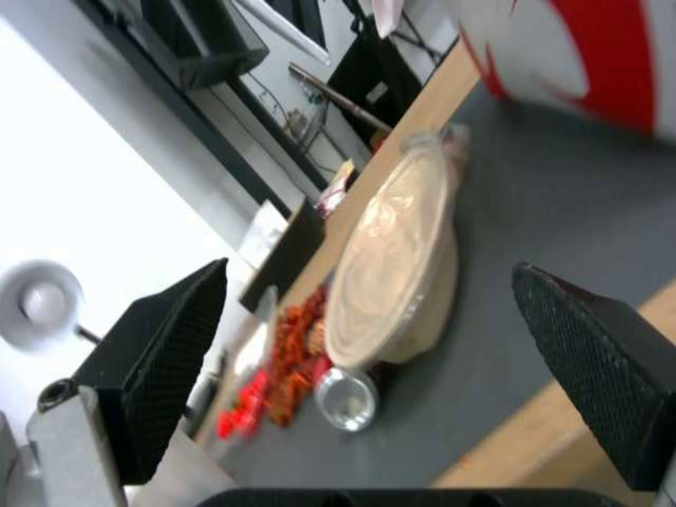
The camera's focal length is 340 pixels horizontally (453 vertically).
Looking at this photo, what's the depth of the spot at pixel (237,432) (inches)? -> 20.5 inches
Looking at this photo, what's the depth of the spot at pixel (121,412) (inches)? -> 2.7 inches
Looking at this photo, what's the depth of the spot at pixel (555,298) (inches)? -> 3.8 inches
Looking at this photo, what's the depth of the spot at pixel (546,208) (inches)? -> 10.7 inches
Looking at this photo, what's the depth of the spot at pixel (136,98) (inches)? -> 35.9 inches
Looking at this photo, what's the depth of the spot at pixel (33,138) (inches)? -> 30.5 inches
